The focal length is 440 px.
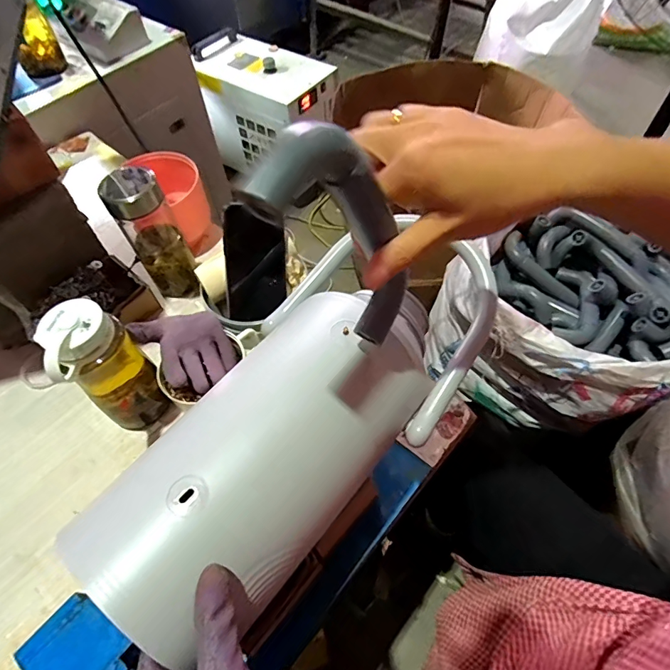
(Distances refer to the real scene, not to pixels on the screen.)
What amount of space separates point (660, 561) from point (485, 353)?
1.208ft

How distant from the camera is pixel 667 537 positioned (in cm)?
55.7

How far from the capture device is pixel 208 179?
1.356 m

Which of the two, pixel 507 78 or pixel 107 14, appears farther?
pixel 507 78

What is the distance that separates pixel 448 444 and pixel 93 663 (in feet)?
1.341

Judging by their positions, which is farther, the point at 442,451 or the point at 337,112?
the point at 337,112

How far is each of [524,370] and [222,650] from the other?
61.8cm

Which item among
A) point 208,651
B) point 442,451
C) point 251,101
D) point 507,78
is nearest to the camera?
point 208,651

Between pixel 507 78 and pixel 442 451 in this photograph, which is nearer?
pixel 442 451

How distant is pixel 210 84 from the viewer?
1.602 meters

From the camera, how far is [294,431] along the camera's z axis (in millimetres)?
399

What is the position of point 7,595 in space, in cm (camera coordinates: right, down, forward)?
(-36.8, 29.3, 49.4)

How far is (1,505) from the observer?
0.542 metres

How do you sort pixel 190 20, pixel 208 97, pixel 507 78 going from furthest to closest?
pixel 190 20 → pixel 208 97 → pixel 507 78

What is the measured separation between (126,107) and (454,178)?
1.154m

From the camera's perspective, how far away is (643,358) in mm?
647

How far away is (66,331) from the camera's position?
1.456 feet

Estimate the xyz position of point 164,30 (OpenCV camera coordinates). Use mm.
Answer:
(-410, -734, 1059)

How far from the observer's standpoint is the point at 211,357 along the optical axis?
0.566 meters

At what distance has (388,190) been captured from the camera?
27.1 cm

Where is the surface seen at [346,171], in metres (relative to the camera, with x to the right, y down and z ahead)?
(0.006, -0.083, 0.223)

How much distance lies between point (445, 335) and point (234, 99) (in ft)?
4.011

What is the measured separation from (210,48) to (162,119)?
658mm
